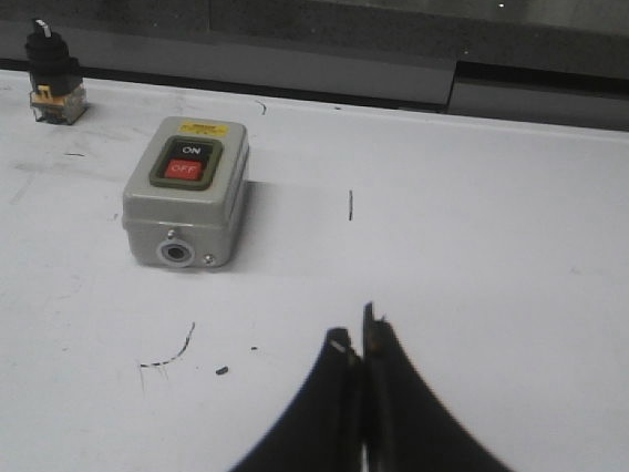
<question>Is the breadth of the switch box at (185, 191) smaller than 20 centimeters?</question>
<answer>Yep.</answer>
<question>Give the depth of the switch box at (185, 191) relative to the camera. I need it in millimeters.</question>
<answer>301 millimeters.</answer>
